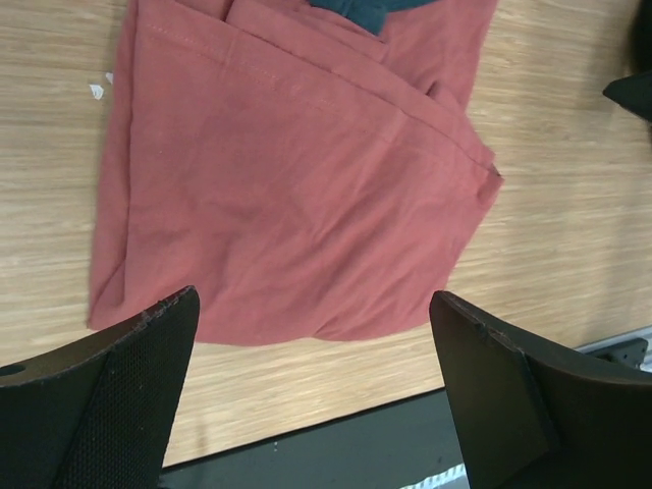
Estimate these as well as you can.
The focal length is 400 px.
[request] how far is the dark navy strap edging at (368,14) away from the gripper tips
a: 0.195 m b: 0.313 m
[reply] a
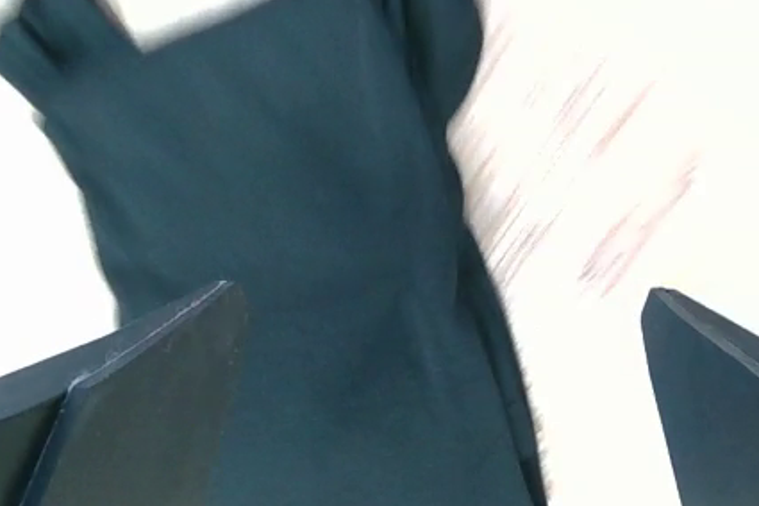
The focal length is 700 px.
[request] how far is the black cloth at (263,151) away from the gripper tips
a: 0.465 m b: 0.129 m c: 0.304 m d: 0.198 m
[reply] b
